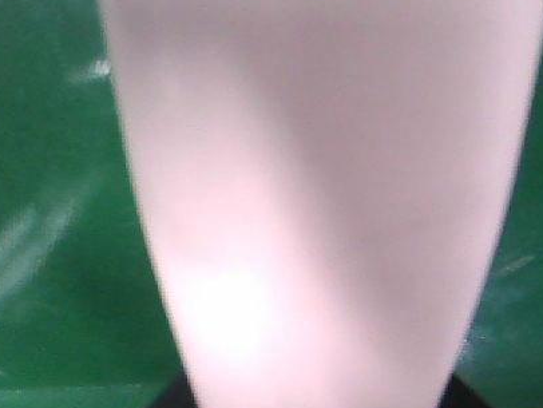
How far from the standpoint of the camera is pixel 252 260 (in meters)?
0.074

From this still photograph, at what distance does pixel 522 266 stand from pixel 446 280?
95 mm

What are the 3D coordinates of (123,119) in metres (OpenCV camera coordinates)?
(-0.027, -0.016, 0.123)

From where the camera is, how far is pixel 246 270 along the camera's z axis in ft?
0.243

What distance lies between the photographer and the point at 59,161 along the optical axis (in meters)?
0.146

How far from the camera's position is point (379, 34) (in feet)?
0.211

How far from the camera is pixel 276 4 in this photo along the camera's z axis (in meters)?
0.065

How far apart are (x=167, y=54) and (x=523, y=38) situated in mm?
85

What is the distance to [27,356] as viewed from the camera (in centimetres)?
17.0

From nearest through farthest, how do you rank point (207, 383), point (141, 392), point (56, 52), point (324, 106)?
point (324, 106) < point (207, 383) < point (56, 52) < point (141, 392)

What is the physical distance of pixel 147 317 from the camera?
0.165 metres

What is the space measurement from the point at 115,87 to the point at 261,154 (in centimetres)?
6.3

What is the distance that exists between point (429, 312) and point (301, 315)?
0.014 meters

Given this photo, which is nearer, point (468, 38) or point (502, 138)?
point (468, 38)

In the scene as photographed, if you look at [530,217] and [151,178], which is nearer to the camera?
[151,178]

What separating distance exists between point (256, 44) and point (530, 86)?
92 mm

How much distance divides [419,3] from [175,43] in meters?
0.027

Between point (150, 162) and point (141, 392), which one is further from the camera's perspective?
point (141, 392)

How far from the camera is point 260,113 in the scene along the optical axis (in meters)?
0.068

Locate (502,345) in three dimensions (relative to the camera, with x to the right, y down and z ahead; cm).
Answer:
(5.9, 3.7, 16.9)

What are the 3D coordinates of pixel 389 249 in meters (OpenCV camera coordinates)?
(0.013, 0.005, 0.072)

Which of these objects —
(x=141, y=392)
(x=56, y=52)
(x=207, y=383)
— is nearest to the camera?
(x=207, y=383)

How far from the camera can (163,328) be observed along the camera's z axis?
167 millimetres
